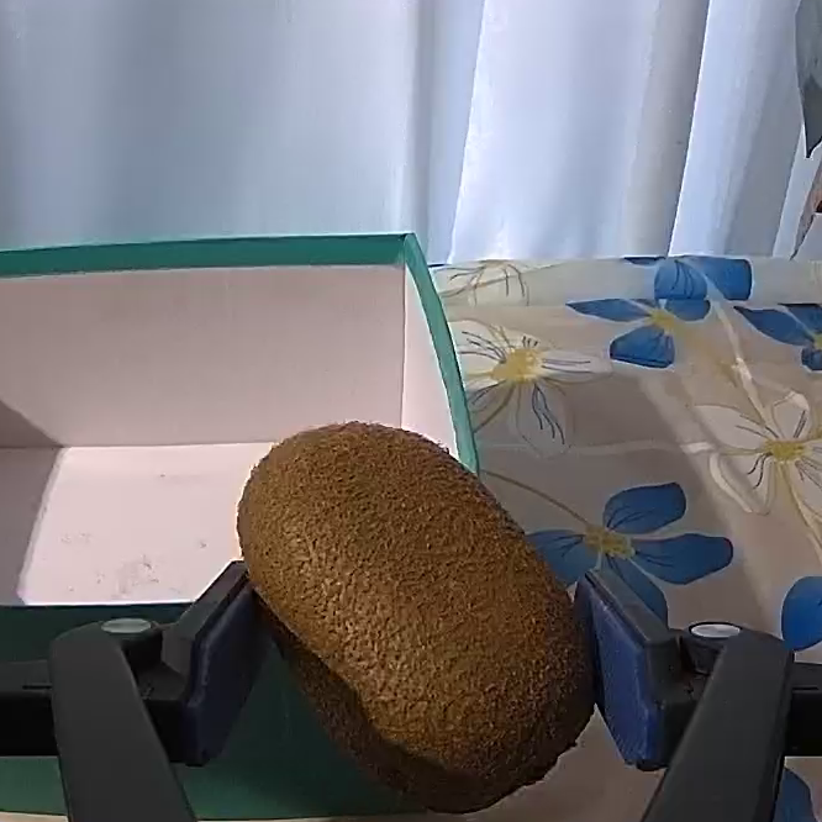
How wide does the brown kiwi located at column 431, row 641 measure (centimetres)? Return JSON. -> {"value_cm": 3.7}
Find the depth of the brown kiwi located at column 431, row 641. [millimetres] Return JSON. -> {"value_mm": 110}
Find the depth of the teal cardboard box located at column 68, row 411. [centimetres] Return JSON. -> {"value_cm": 41.7}
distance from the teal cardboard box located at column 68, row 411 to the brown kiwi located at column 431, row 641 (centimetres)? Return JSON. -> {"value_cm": 35.0}
